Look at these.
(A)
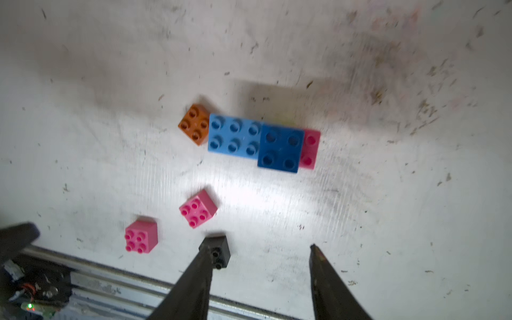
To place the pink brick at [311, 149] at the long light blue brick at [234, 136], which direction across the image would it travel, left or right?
Left
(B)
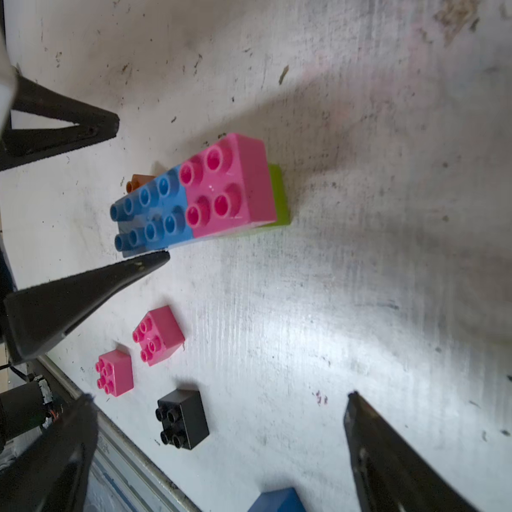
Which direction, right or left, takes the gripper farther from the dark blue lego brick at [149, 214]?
Right
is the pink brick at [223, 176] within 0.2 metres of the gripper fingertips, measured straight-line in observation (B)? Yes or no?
Yes
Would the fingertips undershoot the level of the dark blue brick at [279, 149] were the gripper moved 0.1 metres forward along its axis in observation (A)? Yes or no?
No
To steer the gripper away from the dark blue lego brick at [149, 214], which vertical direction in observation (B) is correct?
Down
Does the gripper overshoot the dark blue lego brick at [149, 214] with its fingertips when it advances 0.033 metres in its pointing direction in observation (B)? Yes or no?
No
